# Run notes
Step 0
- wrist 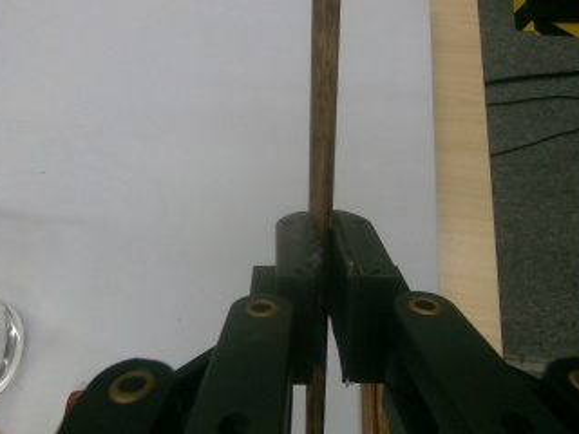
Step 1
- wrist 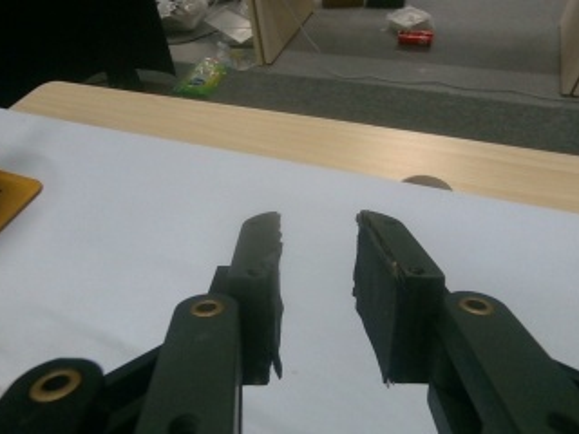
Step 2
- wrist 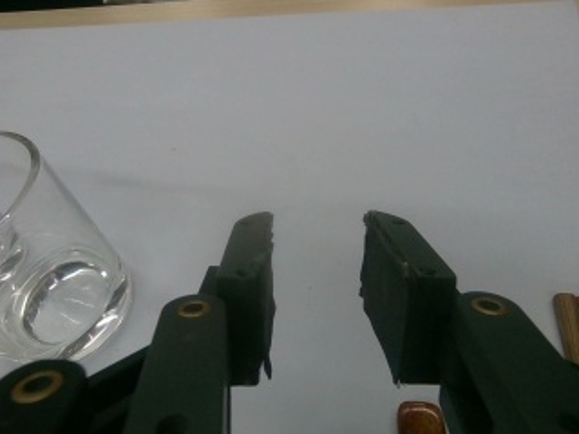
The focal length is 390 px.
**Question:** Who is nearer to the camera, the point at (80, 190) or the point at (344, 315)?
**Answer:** The point at (344, 315).

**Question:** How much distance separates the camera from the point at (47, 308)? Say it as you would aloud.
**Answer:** Nineteen centimetres.

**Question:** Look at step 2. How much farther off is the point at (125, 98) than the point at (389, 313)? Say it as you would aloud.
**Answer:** Twenty-three centimetres.

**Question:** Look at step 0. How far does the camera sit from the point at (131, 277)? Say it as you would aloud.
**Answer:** Twenty-three centimetres.

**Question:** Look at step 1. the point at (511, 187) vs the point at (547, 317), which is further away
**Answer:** The point at (511, 187).

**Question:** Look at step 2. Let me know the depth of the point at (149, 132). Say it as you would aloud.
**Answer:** Twenty-eight centimetres.

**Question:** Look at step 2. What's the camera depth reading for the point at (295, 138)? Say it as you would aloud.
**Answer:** Twenty-five centimetres.

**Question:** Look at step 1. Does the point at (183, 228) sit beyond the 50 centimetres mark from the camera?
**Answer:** Nope.

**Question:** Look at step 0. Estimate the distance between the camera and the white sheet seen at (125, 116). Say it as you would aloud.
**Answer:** Twenty-seven centimetres.

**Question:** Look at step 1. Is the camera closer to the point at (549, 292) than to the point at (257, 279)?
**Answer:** Nope.

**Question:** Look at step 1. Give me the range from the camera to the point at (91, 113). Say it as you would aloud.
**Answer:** Fifty centimetres.

